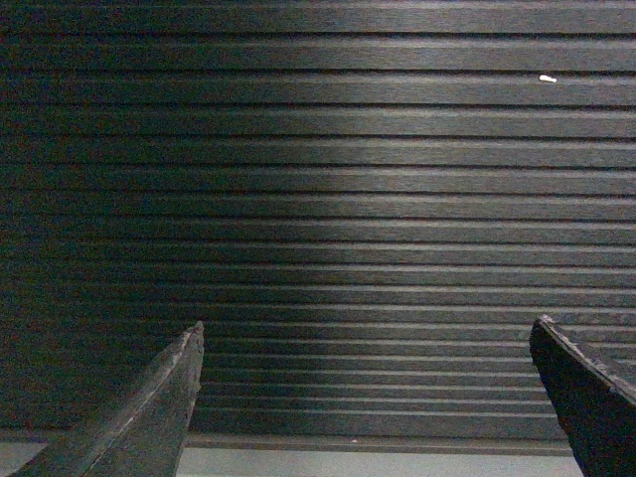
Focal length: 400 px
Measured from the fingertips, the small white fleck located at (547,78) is 27 cm away.
